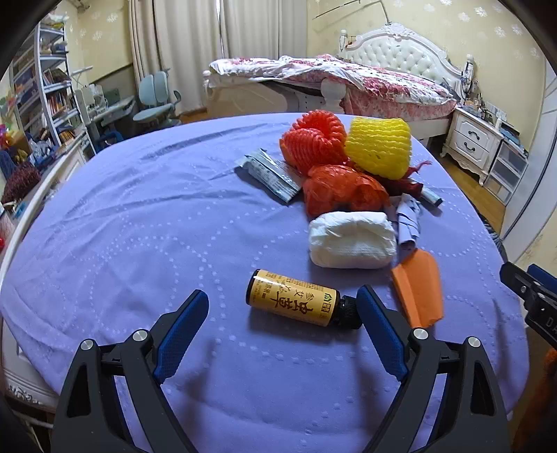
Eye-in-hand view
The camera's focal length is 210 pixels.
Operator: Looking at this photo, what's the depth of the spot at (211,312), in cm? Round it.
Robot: From the lens, the spot at (211,312) is about 13 cm away.
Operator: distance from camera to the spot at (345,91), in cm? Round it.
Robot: The camera is separated from the spot at (345,91) by 60 cm.
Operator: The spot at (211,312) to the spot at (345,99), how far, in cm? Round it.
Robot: Going straight from the spot at (211,312) to the spot at (345,99) covers 79 cm.
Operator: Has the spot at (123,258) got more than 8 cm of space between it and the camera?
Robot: Yes
